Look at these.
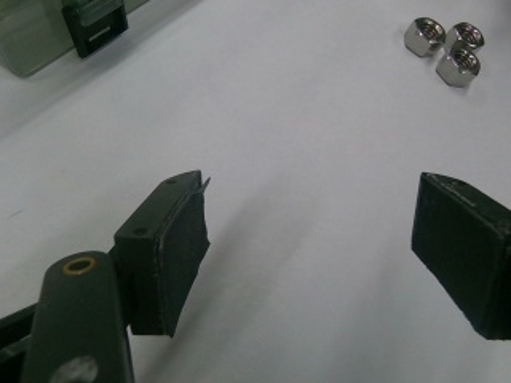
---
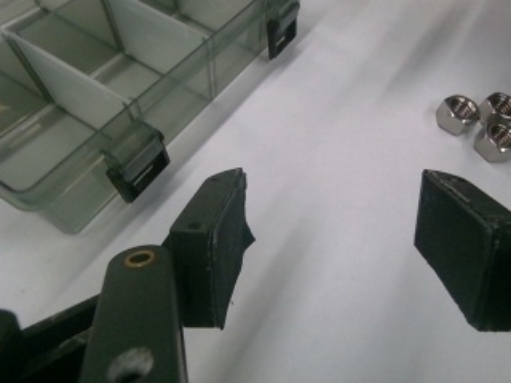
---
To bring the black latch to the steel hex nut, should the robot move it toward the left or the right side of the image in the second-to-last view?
Right.

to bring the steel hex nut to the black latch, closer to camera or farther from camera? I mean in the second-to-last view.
Closer.

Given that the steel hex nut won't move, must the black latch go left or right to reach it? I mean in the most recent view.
Right.

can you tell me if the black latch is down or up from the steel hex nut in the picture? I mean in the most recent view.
Up.

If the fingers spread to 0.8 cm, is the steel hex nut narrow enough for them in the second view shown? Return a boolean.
False

